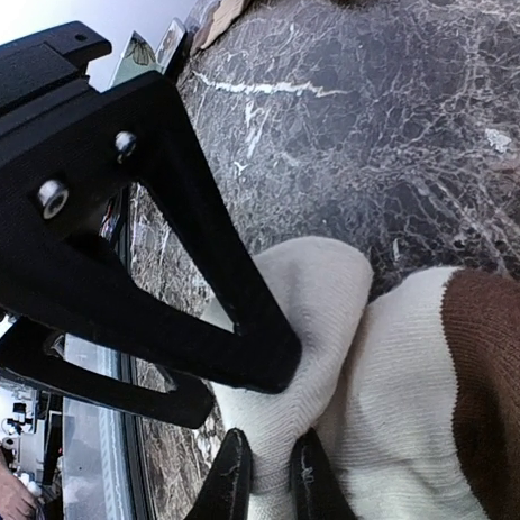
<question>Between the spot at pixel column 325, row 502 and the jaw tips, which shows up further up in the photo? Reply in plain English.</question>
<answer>The jaw tips are further up in the photo.</answer>
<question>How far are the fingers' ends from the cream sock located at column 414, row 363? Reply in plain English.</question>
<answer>roughly 0.045 meters</answer>
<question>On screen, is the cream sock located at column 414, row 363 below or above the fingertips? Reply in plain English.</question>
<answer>The cream sock located at column 414, row 363 appears above the fingertips in the image.</answer>
